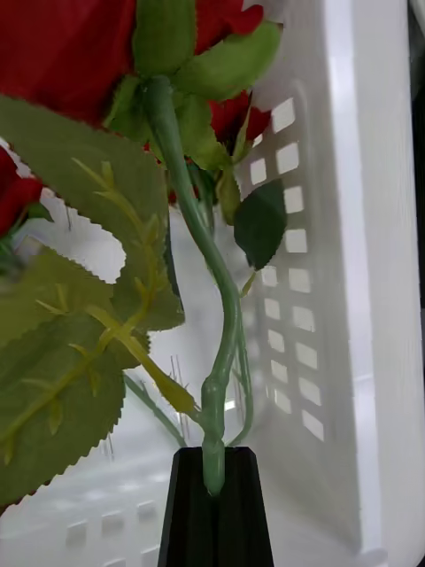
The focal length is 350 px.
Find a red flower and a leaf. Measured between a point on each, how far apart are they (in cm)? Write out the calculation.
Red flower: pixel (15, 193), depth ≈ 21.6 cm
Leaf: pixel (260, 225), depth ≈ 19.6 cm
Difference in the image plane ≈ 15.2 cm
Depth difference = 21.6 - 19.6 = 2.0 cm
Distance = √(difference in the image plane² + depth difference²) = √(15.2² + 2.0²) = 15.3 cm
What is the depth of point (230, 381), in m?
0.293
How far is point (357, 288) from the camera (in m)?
0.189
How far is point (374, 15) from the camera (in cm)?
29.1
